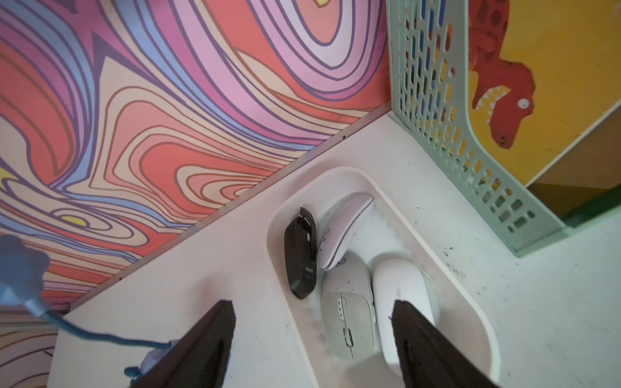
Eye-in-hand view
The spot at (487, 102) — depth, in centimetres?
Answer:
22.3 centimeters.
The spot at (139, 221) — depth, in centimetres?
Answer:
40.1 centimeters.
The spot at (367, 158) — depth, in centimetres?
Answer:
35.6 centimeters.
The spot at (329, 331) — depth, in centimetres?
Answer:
25.3 centimeters.
